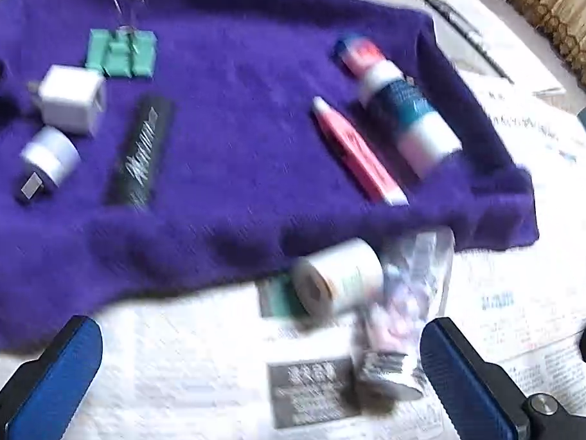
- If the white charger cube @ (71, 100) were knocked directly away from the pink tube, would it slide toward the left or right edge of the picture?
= left
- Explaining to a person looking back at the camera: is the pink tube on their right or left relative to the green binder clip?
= left
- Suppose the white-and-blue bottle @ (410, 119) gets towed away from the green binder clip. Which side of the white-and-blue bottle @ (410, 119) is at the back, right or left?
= left
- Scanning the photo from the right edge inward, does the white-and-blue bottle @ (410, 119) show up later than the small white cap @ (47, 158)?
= no
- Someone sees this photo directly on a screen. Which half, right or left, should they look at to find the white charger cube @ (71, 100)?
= left
